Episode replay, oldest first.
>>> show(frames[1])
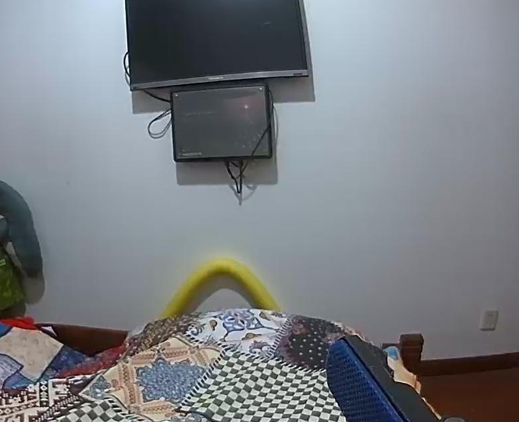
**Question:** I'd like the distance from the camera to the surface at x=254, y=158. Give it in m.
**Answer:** ~1.58 m

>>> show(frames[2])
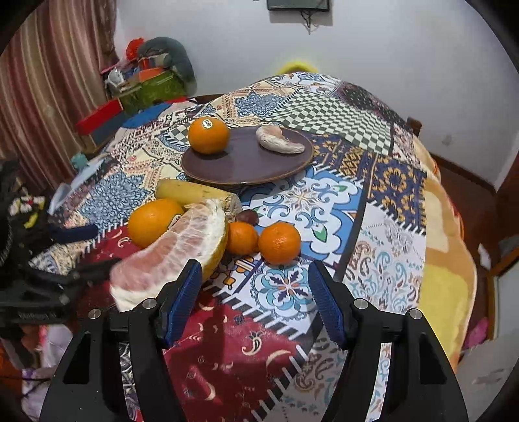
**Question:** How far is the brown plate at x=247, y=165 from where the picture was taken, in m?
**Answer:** ~0.28 m

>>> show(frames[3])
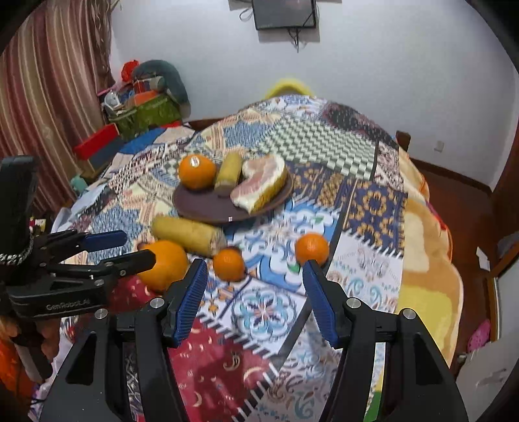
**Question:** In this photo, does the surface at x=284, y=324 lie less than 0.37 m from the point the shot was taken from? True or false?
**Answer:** True

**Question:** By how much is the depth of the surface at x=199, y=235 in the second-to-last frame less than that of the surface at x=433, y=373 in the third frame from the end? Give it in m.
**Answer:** 1.53 m

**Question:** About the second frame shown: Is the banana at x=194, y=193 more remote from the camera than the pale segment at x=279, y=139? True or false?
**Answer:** False

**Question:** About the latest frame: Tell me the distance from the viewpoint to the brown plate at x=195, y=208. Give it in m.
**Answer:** ~0.29 m

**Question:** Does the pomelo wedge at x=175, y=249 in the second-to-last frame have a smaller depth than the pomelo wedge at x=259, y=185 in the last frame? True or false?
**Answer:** True

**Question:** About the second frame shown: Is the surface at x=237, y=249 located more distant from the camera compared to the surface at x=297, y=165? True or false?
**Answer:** False

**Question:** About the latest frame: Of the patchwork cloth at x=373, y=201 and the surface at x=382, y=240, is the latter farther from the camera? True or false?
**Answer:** False

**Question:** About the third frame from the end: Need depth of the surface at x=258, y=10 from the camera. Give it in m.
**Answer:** ~1.49 m

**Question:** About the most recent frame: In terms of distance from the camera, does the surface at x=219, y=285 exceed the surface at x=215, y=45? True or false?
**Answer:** False

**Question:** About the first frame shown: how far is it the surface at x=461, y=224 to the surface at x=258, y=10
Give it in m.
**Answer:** ~1.19 m

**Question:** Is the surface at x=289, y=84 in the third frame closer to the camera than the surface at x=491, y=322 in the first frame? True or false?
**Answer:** True

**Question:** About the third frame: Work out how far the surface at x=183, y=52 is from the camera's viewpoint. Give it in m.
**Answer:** ~1.16 m

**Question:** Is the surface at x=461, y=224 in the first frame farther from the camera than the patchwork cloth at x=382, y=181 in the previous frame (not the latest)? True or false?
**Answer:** True

